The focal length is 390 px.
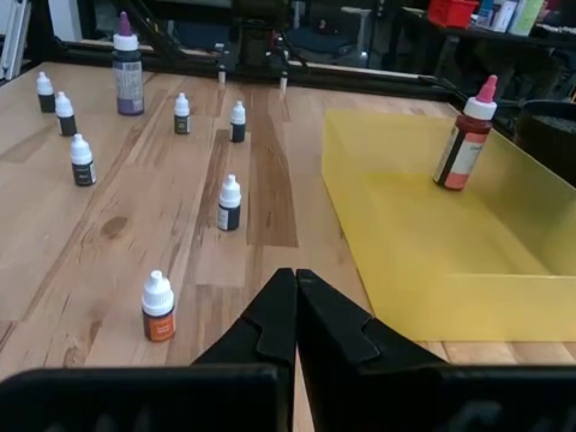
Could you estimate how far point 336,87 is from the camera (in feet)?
2.386

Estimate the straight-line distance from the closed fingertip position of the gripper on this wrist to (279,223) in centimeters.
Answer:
24.5

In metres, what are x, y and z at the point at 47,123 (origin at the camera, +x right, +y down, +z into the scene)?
(-0.302, -0.117, 0.458)

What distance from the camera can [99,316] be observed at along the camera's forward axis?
0.787ft

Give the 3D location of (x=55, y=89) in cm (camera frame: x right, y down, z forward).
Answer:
(-35.5, -19.4, 55.9)

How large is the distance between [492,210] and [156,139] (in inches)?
15.23

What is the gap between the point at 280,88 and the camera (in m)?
0.695

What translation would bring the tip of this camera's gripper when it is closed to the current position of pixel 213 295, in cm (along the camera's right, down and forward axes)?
(-5.4, 3.8, 16.1)

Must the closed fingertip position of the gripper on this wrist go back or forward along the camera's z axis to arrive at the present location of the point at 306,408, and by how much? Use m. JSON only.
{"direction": "forward", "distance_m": 0.099}

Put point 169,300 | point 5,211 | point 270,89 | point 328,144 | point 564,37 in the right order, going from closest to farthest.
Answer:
point 169,300 < point 5,211 < point 328,144 < point 270,89 < point 564,37

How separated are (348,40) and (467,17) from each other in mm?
933

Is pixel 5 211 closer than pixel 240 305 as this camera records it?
No

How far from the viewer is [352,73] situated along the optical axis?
29.97 inches

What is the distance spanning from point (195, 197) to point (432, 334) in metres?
0.235

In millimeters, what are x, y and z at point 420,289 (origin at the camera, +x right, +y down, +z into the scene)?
(78, 44, 237)

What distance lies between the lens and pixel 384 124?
1.431 ft

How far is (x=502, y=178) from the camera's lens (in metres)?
0.415

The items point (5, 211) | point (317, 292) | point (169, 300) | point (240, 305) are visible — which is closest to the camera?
point (317, 292)

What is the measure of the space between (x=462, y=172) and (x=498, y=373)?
1.457 ft

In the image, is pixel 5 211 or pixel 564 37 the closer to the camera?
pixel 5 211

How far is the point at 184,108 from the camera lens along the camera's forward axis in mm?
470

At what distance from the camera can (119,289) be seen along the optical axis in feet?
0.857

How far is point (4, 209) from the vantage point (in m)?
0.312

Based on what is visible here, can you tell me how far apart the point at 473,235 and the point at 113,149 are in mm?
390

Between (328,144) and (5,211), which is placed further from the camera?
(328,144)

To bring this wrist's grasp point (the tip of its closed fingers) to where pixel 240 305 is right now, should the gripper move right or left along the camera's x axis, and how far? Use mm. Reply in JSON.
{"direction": "left", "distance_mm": 34}

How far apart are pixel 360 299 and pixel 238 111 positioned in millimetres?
293
